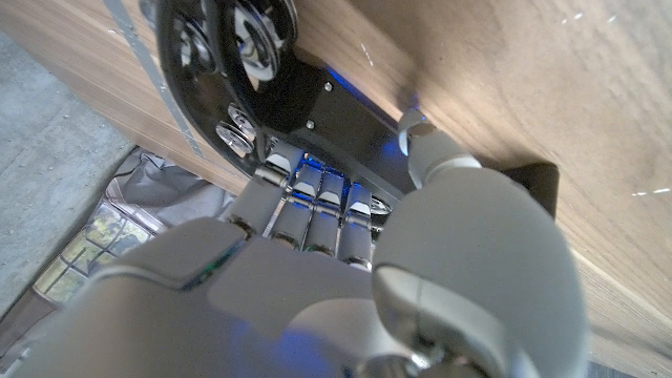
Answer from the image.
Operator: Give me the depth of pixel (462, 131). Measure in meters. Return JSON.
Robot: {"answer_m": 0.135}
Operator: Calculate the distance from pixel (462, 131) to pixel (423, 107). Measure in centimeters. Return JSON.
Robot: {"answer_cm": 2.7}
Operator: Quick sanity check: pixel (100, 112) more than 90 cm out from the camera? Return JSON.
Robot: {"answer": false}
